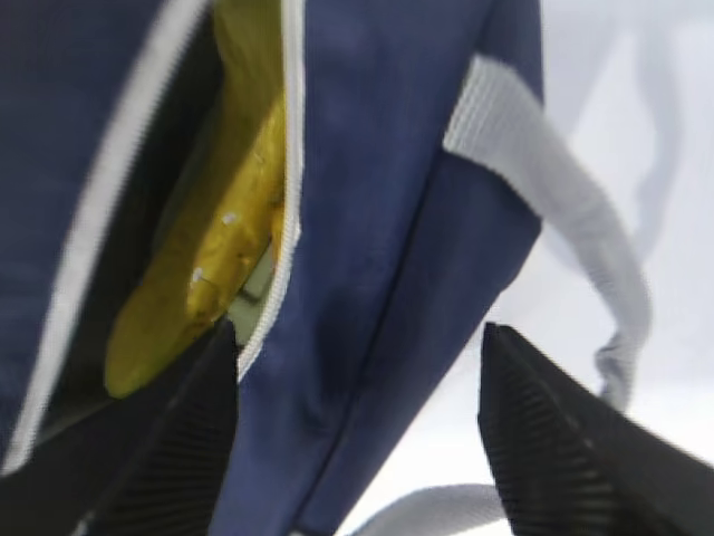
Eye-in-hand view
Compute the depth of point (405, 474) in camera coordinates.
I'd estimate 307mm.
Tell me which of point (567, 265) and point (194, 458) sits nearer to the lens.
Point (194, 458) is closer.
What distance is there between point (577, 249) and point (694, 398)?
roughly 85mm
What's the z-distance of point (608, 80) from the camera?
273mm, roughly.
